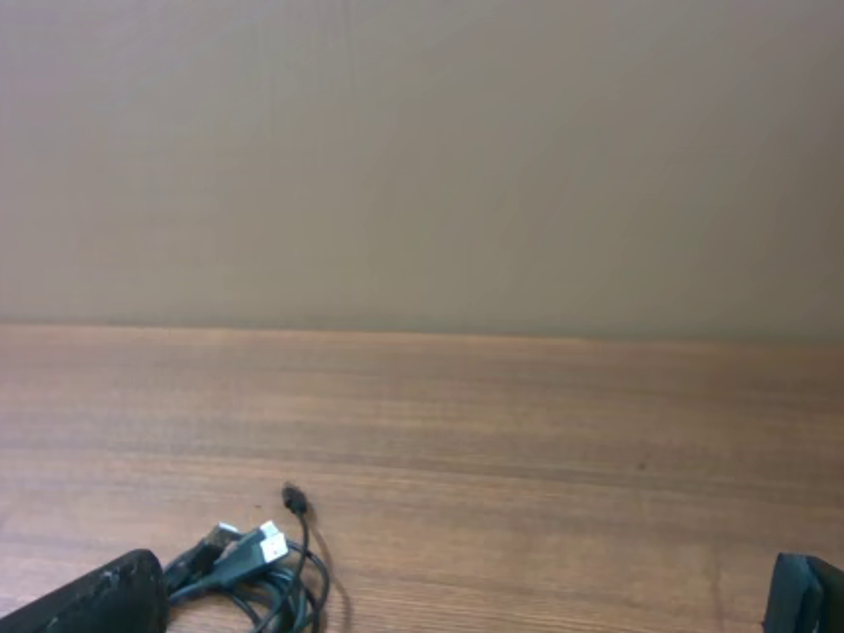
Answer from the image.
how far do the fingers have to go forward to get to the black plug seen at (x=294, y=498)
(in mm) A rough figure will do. approx. 251 mm
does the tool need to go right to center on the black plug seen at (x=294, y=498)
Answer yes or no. no
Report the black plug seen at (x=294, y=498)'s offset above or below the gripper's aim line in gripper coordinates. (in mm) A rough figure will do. down 178 mm
